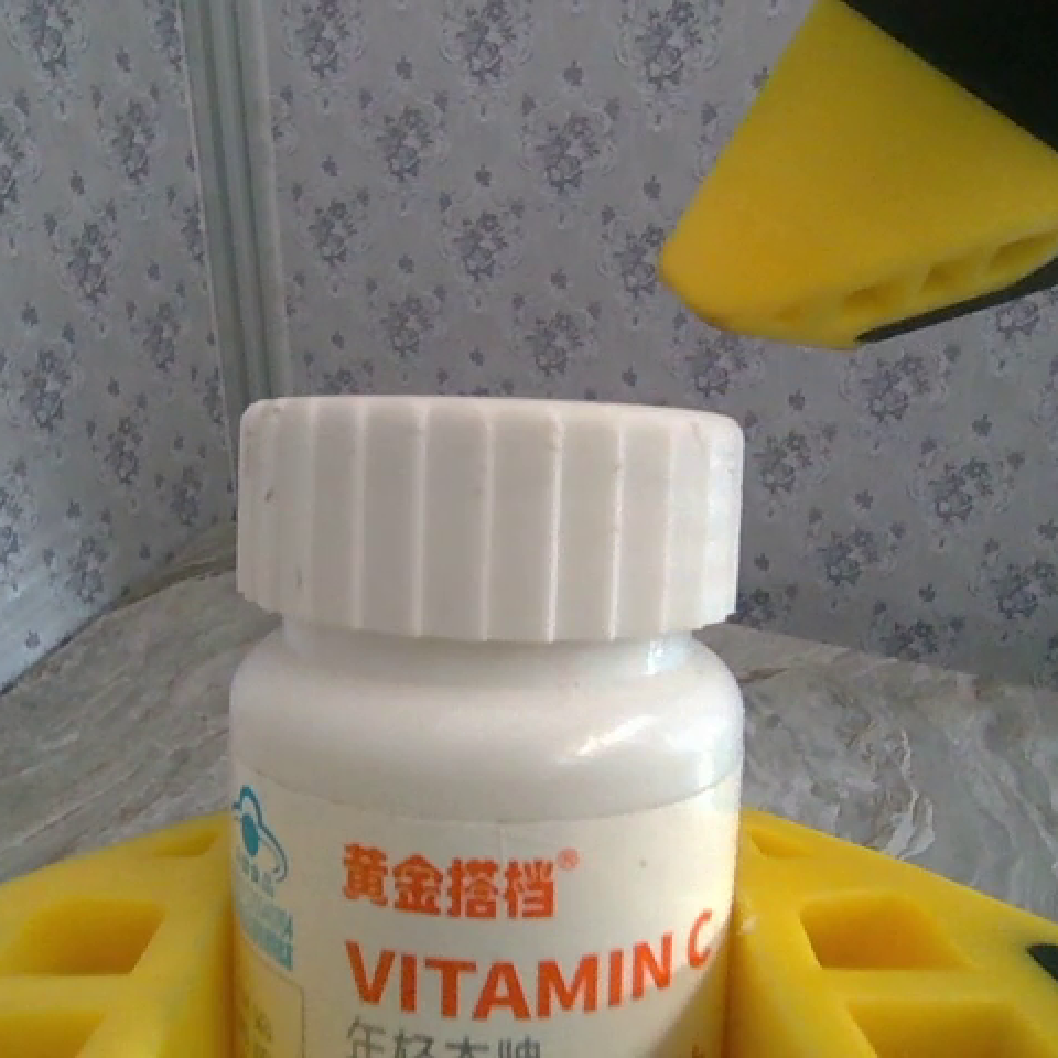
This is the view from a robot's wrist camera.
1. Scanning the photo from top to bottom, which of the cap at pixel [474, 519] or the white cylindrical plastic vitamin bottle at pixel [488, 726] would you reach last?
The white cylindrical plastic vitamin bottle
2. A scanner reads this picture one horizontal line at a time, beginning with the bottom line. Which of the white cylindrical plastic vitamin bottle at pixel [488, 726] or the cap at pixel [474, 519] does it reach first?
The white cylindrical plastic vitamin bottle
